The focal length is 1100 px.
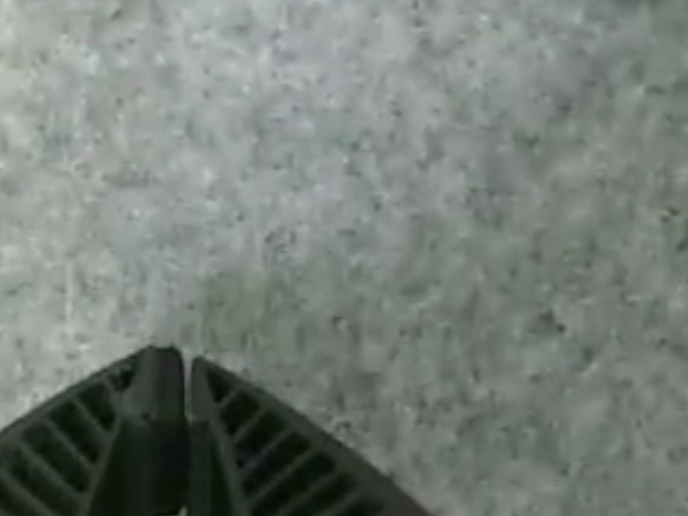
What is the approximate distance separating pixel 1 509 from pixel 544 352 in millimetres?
68

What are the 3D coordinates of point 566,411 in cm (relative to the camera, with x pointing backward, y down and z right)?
(-13.8, 1.8, 2.7)

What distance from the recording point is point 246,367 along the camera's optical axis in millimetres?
137

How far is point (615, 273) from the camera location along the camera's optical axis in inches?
5.47

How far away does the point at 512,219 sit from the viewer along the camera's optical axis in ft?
0.456

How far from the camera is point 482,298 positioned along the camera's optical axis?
138 millimetres

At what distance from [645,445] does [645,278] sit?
2.0 centimetres

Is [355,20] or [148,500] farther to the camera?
[355,20]

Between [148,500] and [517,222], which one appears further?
[517,222]

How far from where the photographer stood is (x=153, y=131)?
0.139m

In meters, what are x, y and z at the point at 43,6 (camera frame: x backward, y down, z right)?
(-0.139, -0.032, -0.039)

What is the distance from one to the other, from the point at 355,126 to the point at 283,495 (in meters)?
0.050

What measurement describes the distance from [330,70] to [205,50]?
16 mm

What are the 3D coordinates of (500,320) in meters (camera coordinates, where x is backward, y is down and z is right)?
(-0.138, 0.008, 0.019)

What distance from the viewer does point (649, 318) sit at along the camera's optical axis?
139 mm

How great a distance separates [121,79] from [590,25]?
5.9cm

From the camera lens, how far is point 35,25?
0.139 meters

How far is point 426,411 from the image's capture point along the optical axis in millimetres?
137

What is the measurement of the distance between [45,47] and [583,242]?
7.2 centimetres

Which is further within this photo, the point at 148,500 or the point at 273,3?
the point at 273,3

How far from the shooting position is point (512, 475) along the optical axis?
0.137 meters
